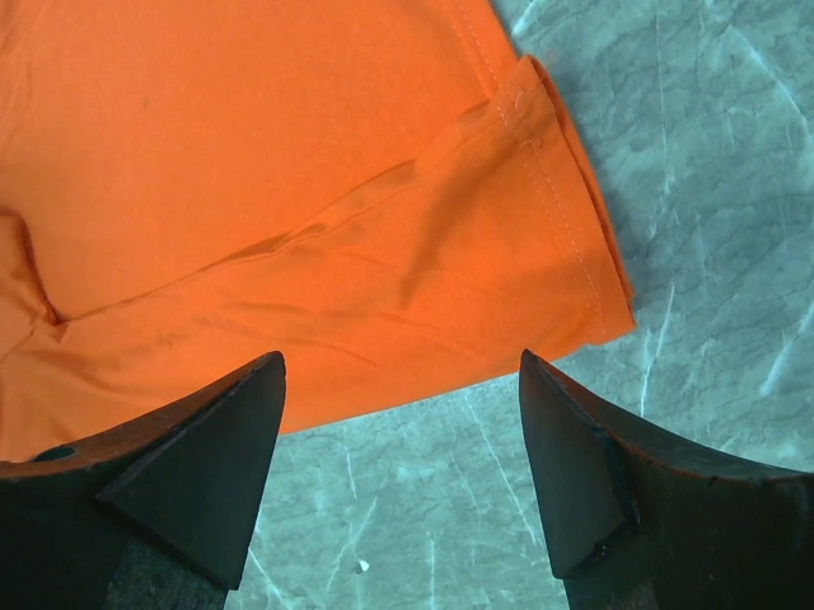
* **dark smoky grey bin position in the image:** no dark smoky grey bin visible
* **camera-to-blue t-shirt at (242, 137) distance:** not in the image
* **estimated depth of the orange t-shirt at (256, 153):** 26.1 cm
